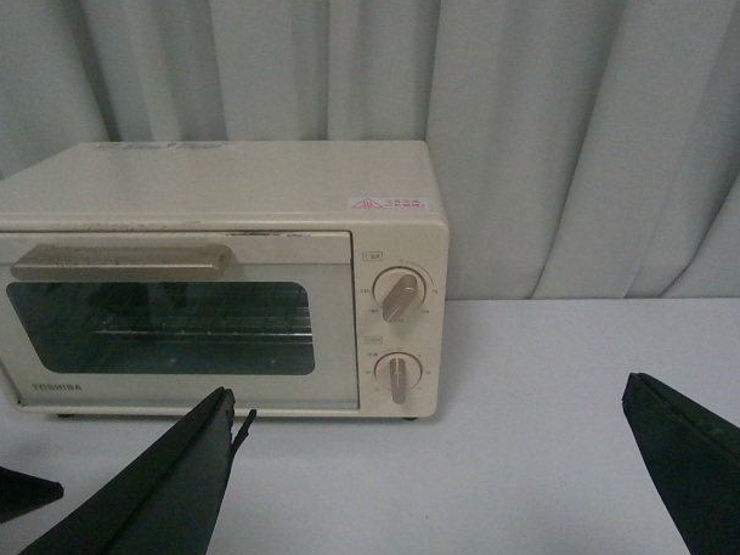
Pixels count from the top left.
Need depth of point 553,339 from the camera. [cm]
53.6 cm
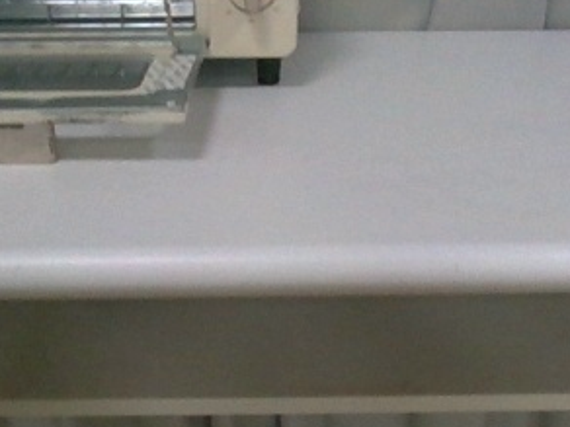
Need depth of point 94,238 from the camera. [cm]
37.6 cm
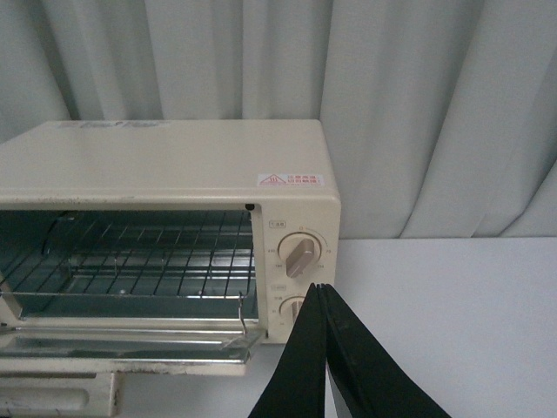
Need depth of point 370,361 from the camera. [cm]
6.8 cm
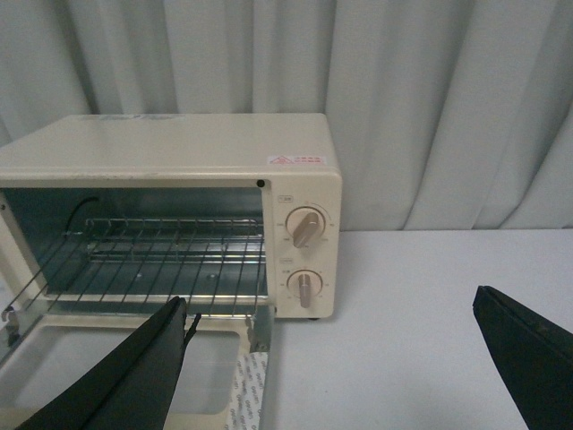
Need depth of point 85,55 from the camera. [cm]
47.1 cm
